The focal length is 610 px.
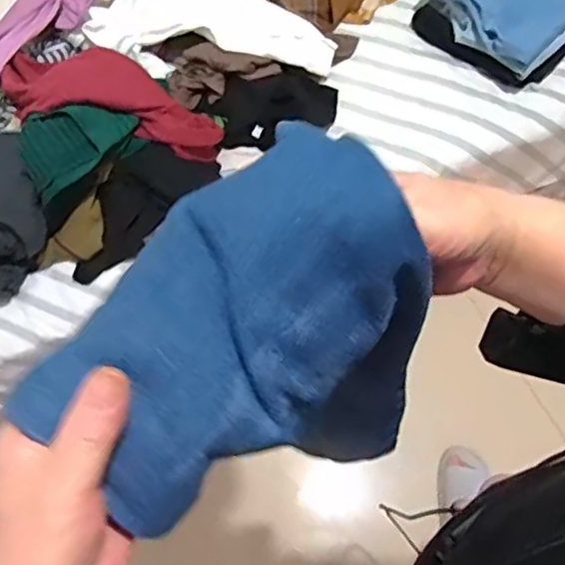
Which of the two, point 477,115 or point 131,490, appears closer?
point 131,490

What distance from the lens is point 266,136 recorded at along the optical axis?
1066 mm

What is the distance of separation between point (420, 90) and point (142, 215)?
0.576 meters

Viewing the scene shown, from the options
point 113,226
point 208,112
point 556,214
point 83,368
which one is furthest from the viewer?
point 208,112

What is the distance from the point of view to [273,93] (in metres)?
1.089

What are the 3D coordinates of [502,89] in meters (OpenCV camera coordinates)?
(0.413, -0.365, 1.147)

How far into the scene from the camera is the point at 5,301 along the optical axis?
994mm

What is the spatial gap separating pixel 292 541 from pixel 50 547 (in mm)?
1203

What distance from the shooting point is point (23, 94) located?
0.899m

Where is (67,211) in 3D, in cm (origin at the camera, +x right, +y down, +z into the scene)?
(-34.0, -11.3, 94.5)

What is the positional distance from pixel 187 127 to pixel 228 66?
0.555 feet

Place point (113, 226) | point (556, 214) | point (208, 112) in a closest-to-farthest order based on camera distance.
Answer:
point (556, 214), point (113, 226), point (208, 112)

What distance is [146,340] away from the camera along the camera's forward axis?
0.277m

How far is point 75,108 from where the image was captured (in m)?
0.881

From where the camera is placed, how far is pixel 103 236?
3.226ft

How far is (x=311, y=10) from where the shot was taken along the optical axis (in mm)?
1173

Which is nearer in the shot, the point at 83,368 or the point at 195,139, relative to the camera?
the point at 83,368

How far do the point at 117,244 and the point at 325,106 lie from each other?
1.521 ft

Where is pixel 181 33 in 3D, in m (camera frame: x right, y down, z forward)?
(-0.182, -0.446, 1.058)

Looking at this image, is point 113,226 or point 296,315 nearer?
point 296,315

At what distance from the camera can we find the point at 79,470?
0.826 ft

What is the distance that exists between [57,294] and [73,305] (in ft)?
0.107

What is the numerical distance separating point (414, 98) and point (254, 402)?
3.188 feet
